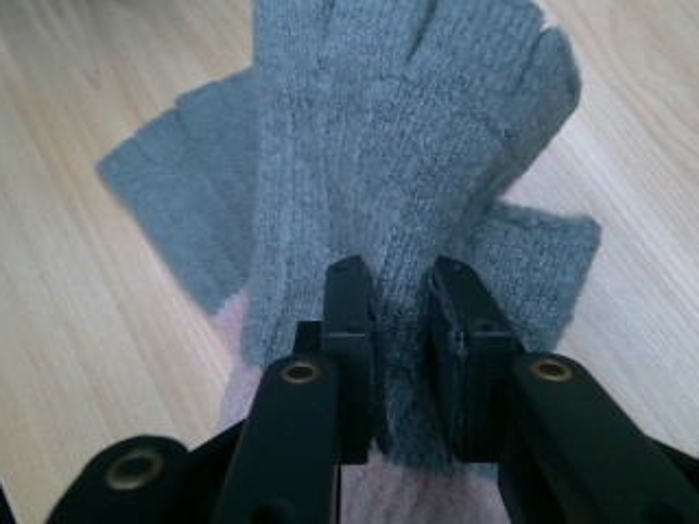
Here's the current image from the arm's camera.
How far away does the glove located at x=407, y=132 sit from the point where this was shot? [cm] Around 9.0 centimeters
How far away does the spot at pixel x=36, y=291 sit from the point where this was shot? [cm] Around 22.6 centimeters
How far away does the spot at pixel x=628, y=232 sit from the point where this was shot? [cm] Around 20.4 centimeters
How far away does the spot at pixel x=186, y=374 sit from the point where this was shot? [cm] Around 21.2 centimeters
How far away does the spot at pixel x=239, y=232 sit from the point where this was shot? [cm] Around 21.6 centimeters
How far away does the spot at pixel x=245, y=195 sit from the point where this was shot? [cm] Around 21.9 centimeters
